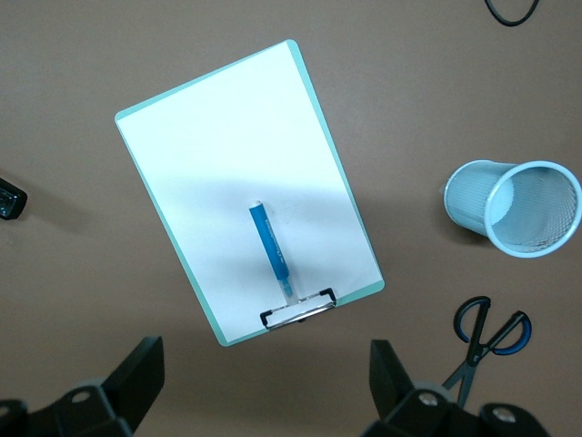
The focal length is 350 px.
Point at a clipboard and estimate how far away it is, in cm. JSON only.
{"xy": [237, 137], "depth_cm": 40.2}
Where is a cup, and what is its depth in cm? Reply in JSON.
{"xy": [524, 207], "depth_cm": 38.5}
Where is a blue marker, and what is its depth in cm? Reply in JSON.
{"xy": [257, 209], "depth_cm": 40.1}
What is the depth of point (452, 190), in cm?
39.4
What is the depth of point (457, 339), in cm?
44.7
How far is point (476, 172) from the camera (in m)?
0.367
